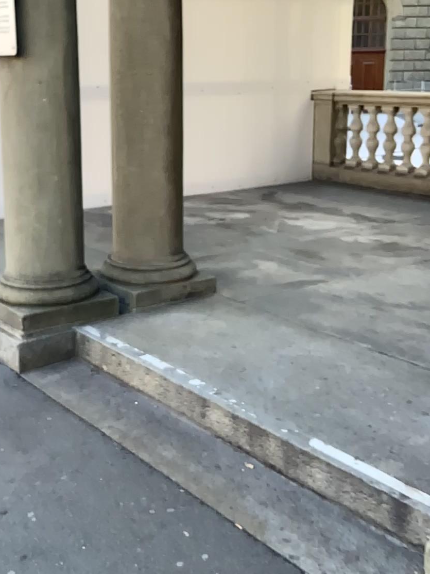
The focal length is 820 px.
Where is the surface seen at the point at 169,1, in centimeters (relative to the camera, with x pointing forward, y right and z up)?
(437, -24, 155)

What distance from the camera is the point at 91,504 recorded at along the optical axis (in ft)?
9.56

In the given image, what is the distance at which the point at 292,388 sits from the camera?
3.53 metres

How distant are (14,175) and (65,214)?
0.33 m

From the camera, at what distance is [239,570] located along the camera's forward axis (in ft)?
8.45

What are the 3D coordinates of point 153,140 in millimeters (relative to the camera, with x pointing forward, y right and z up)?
(4530, -338, 811)

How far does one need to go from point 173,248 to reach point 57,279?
748mm

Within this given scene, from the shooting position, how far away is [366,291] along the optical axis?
4830 mm

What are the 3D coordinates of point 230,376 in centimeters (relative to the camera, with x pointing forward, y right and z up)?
(367, 7, -39)

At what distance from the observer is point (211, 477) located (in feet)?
10.2

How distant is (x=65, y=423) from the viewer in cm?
353

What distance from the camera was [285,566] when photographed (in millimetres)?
2591

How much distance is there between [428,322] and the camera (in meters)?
4.31

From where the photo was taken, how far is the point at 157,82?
14.6 feet

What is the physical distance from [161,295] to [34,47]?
1.53m
